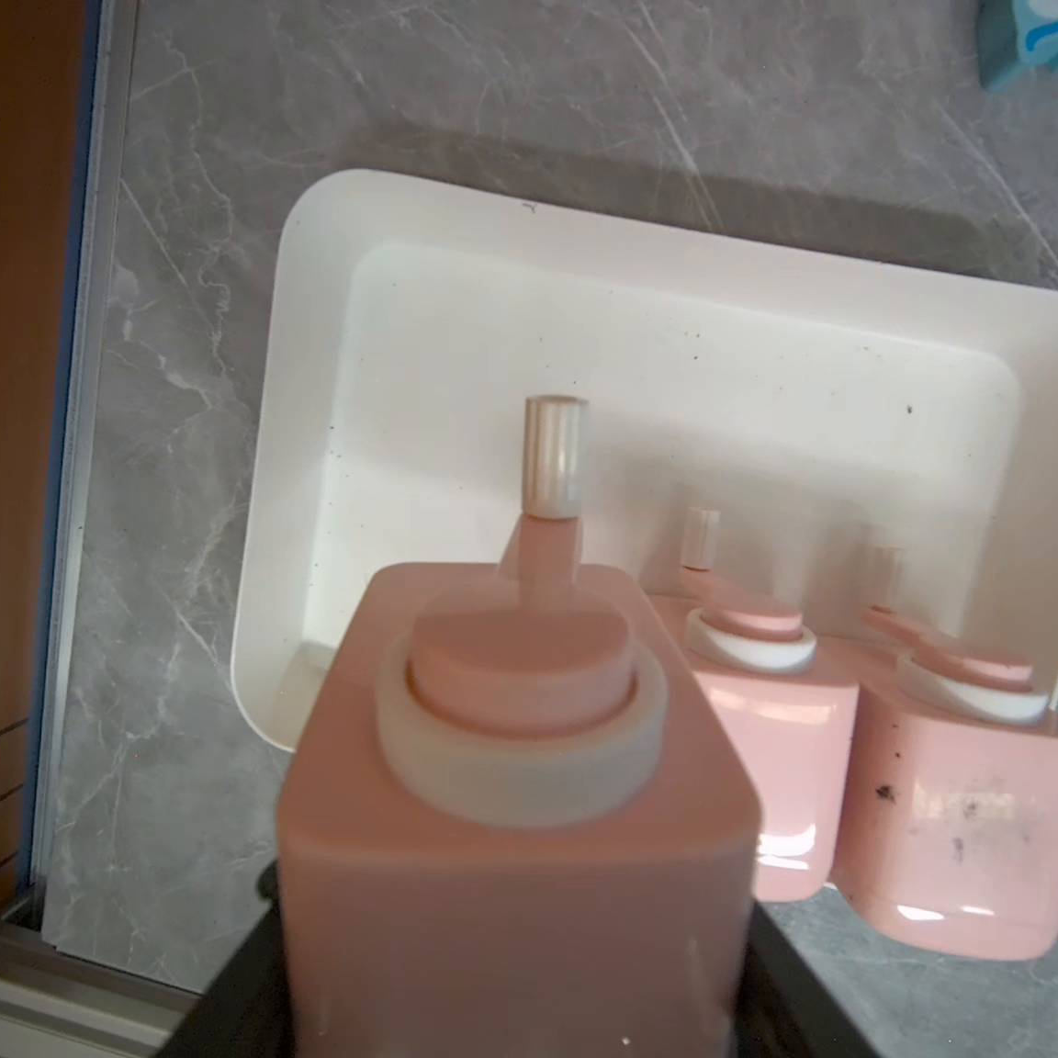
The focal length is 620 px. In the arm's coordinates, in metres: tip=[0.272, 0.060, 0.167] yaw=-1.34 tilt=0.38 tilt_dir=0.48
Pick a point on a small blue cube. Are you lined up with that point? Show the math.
Small blue cube: pixel (1018, 36)
Spot straight below the gripper: (519, 891)
Gap right in the image ~ 0.145 m
Gap up in the image ~ 0.186 m
Image right, in the arm's axes = (cos(yaw), sin(yaw)) = (cos(-1.34), sin(-1.34)) = (0.229, -0.973)
Image up, in the arm's axes = (-sin(yaw), cos(yaw)) = (0.973, 0.229)
Move = gap right * image right + gap up * image up = 0.145 * (0.229, -0.973) + 0.186 * (0.973, 0.229) = (0.214, -0.098) m
Goal = tip + move = (0.272, 0.060) + (0.214, -0.098) = (0.486, -0.038) m
Distance to move = sqrt(0.214**2 + (-0.098)**2) = 0.235 m
Lined up (within 0.02 m)? 0.235 >= 0.02, so no
